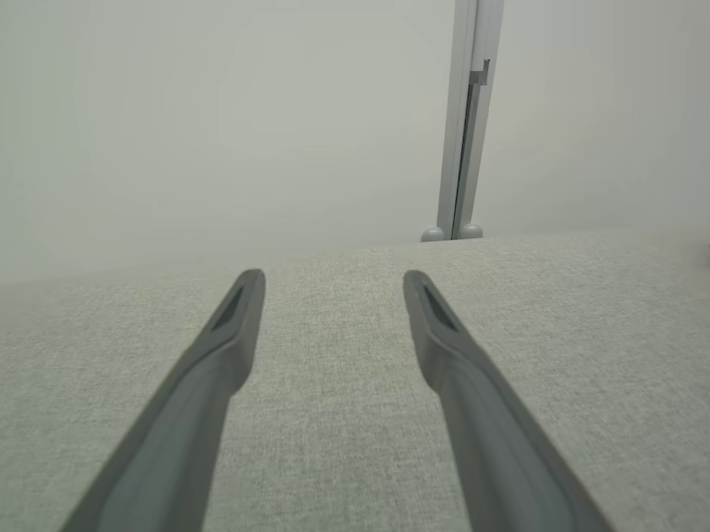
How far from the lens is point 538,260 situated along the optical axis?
29.1cm

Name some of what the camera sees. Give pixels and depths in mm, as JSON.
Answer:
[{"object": "grey metal post", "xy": [469, 148], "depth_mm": 581}, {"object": "pale wall", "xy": [169, 111], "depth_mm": 500}]

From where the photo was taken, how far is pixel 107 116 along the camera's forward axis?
0.49m

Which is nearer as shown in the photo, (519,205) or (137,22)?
(137,22)

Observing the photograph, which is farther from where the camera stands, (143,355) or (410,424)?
(143,355)

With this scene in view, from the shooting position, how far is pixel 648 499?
5.15 inches

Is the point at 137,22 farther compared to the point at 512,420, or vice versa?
the point at 137,22

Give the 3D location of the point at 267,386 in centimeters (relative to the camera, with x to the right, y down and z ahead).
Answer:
(-4.5, 6.2, 18.5)

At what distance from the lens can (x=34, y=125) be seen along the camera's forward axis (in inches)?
19.30

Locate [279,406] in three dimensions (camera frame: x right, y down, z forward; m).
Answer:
(-0.036, 0.068, 0.174)

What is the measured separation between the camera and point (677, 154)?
61.1 cm

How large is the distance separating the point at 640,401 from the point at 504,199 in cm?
50.9

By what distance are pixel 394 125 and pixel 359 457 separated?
49.0 centimetres

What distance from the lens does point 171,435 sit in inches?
2.36

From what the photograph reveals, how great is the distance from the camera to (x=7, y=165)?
0.51 meters

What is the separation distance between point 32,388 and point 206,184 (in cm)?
42.0

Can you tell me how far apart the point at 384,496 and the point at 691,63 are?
761mm

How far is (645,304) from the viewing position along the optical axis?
0.23 meters
